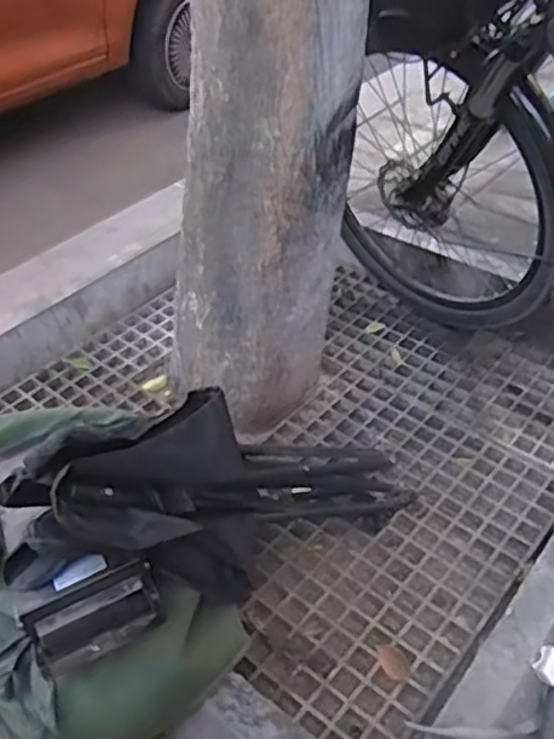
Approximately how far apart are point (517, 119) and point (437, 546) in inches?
28.45

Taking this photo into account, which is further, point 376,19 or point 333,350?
point 333,350

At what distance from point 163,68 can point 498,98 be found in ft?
5.81

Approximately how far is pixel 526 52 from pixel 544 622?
766 mm

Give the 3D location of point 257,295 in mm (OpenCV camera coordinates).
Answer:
(-34, -121, 1176)

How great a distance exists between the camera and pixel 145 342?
1529 mm

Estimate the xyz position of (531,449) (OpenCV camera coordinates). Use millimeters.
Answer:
(459, 143, 1333)

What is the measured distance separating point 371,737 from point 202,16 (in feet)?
3.23

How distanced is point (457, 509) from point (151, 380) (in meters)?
0.64

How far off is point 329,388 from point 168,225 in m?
0.56

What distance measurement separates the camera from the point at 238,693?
901 mm

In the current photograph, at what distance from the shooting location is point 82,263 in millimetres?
1608

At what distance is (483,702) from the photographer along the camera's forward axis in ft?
2.99

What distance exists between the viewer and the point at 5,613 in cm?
90.7

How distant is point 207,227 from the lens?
116.9cm

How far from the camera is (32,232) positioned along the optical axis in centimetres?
219.5

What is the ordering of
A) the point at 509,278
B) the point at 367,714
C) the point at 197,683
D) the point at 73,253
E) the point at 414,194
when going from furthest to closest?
the point at 73,253, the point at 509,278, the point at 414,194, the point at 367,714, the point at 197,683

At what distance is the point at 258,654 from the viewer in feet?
3.38

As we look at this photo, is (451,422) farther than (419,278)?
No

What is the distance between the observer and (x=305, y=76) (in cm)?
95.5

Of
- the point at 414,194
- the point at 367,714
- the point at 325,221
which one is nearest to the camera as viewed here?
the point at 367,714

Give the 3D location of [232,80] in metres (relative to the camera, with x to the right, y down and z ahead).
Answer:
(-0.062, -0.405, 1.001)

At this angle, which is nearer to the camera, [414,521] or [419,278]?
[414,521]
